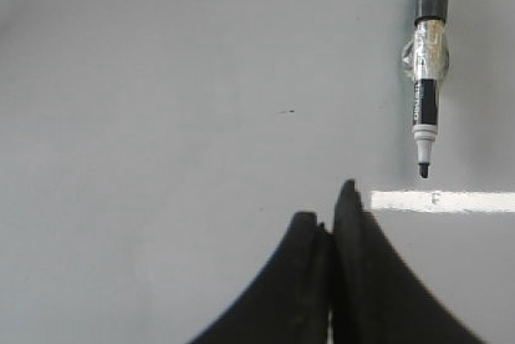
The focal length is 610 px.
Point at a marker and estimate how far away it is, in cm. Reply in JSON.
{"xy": [424, 56], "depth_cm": 36.8}
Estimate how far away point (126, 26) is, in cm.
39.4
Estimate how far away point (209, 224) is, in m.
0.367
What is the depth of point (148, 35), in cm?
39.3
